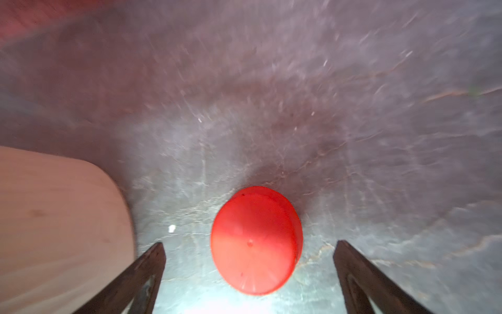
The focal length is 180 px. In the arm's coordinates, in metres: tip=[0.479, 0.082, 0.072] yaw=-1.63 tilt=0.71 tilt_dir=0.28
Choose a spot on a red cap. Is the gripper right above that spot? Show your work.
Red cap: pixel (255, 241)
Going straight down, the gripper lands at: (260, 240)
Gap right in the picture ≈ -0.004 m
Gap up in the picture ≈ -0.001 m
Picture right, in the arm's axes = (cos(yaw), sin(yaw)) = (cos(-1.63), sin(-1.63)) = (-0.059, -0.998)
Picture up, in the arm's axes = (-sin(yaw), cos(yaw)) = (0.998, -0.059)
Move = gap right * picture right + gap up * picture up = -0.004 * (-0.059, -0.998) + (-0.001) * (0.998, -0.059) = (-0.001, 0.004) m
Goal = tip + move = (0.479, 0.082) + (-0.001, 0.004) = (0.478, 0.086) m
Length of the move = sqrt((-0.001)^2 + 0.004^2) = 0.004 m
Lined up (within 0.02 m)? 0.004 < 0.02, so yes
